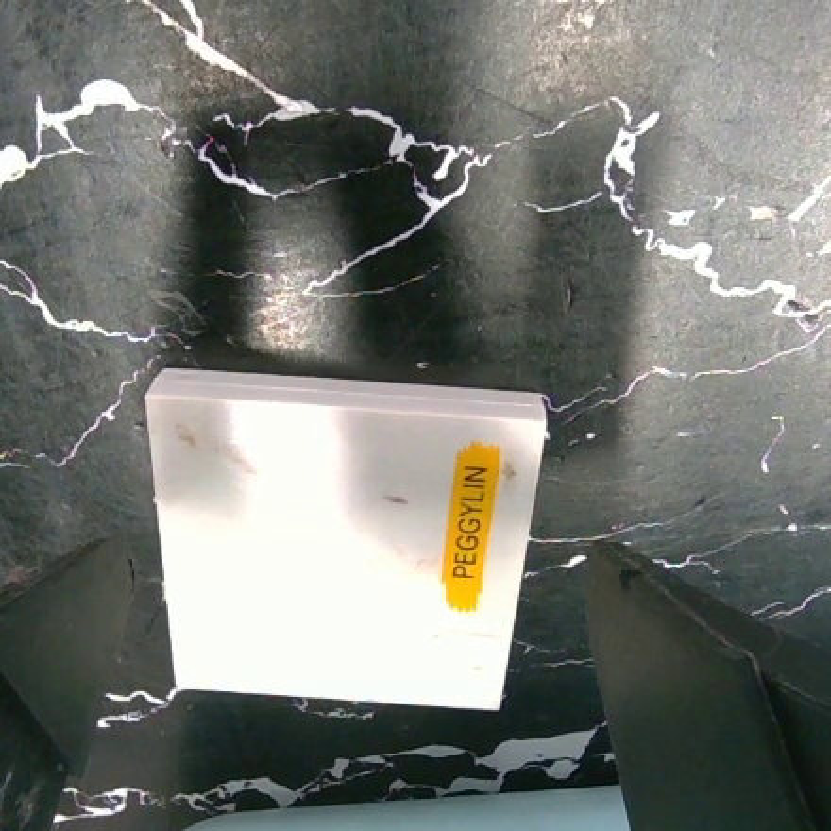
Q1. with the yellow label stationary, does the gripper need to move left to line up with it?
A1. no

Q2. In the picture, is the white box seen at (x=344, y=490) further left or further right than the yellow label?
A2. left

